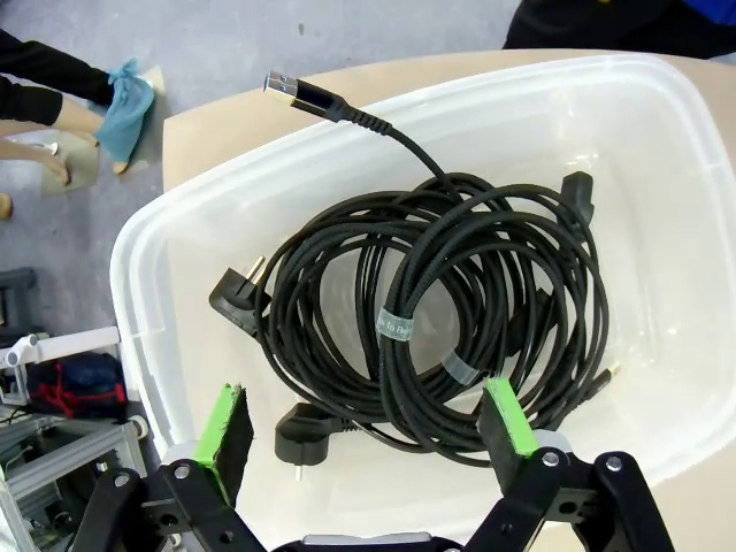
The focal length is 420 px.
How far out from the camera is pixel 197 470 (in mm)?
92

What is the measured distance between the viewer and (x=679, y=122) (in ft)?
0.52

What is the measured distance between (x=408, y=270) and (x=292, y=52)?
1304 mm

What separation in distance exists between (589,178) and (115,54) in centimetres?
188.1

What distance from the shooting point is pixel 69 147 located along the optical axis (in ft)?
4.61

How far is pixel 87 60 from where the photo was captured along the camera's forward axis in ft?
4.52

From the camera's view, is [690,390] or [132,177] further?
[132,177]

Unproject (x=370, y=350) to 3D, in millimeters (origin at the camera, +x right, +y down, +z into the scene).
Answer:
(2, 39, 242)

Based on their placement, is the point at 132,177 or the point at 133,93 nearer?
the point at 133,93

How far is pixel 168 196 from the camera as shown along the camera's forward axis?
0.19 meters

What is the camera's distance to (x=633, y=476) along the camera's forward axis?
0.08 metres

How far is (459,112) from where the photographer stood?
184mm

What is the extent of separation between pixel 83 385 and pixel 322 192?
147.8cm

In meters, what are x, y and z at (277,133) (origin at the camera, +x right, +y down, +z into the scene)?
(-0.068, -0.115, 0.300)

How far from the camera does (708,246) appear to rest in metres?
0.17

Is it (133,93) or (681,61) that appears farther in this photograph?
(133,93)

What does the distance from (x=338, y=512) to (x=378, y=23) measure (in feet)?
4.41
